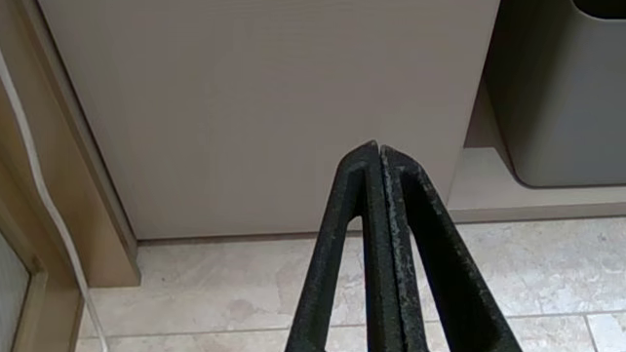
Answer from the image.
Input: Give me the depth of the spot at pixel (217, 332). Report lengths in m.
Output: about 0.779 metres
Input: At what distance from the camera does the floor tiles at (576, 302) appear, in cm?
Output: about 80.2 centimetres
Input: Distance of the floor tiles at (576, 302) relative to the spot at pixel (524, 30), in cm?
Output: about 35.1 centimetres
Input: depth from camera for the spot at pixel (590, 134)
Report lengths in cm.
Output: about 77.0 centimetres
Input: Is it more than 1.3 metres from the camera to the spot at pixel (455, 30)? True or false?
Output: false
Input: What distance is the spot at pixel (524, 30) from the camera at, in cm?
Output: about 78.2 centimetres
